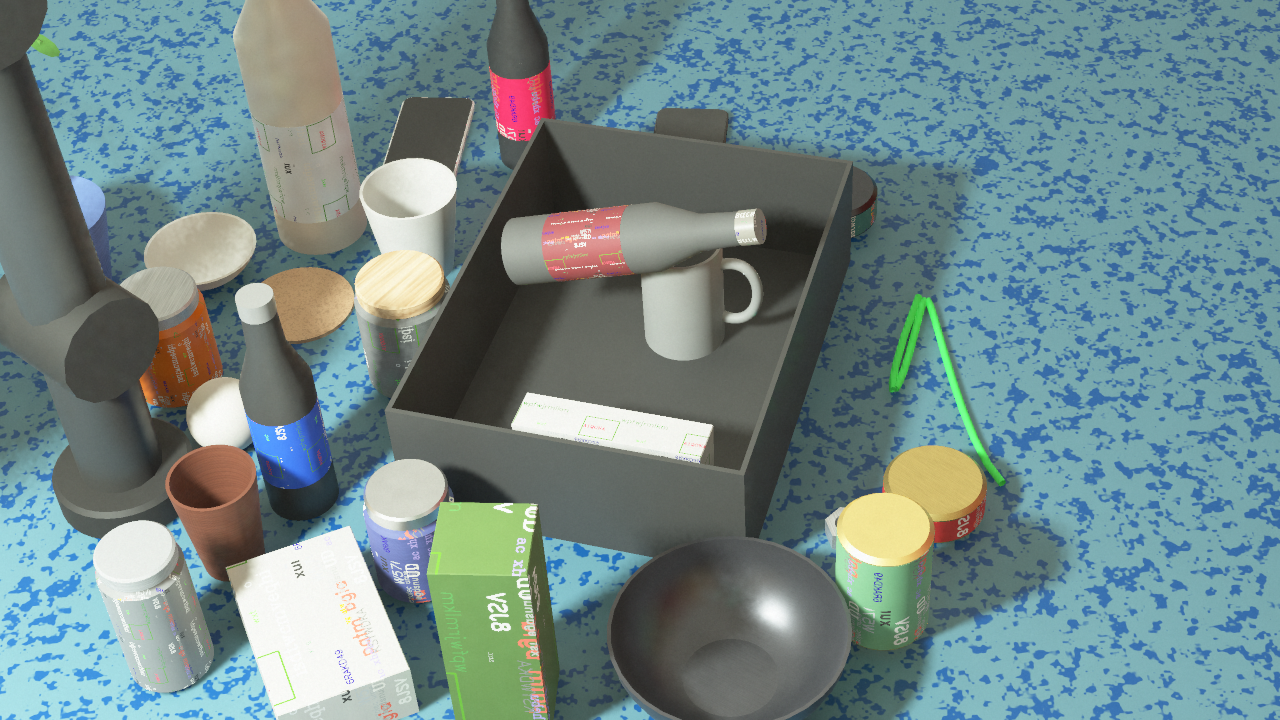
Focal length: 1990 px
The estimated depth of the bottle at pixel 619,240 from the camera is 5.5 ft.
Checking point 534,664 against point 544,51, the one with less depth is point 534,664.
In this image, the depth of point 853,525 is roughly 4.9 ft.
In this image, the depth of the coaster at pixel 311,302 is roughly 6.2 ft.
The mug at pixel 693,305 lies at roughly 5.8 ft from the camera.
